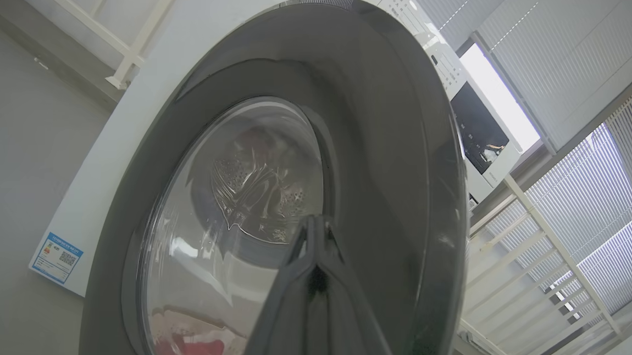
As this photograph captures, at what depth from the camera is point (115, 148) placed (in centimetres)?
44.2

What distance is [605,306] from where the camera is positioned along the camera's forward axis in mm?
1948

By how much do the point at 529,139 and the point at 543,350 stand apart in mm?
2070

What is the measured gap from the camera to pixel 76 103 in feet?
3.401

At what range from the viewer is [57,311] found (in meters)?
0.509

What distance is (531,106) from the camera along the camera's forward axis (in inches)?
53.56

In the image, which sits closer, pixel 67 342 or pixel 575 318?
pixel 67 342

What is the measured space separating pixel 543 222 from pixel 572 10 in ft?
3.853

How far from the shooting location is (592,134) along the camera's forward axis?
57.71 inches

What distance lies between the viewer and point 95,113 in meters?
1.070

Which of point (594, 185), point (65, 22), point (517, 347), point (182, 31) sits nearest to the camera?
point (182, 31)

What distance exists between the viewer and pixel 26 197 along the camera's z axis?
64.1cm

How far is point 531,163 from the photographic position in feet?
5.012

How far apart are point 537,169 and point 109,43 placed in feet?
7.608

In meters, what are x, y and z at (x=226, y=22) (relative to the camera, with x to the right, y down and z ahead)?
(-0.129, -0.225, 0.402)

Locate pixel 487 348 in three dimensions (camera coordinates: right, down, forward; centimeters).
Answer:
(143.1, 141.6, 204.6)

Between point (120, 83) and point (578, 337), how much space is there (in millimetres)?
3745

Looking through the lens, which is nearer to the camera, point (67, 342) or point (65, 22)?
point (67, 342)

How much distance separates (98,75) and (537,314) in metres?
3.271

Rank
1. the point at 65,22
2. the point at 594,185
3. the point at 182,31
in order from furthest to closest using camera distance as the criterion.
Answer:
the point at 594,185 > the point at 65,22 > the point at 182,31

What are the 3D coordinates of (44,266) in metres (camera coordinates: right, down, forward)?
(-0.551, 0.180, 0.507)

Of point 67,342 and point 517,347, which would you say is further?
point 517,347

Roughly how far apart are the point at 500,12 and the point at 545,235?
1.423 metres
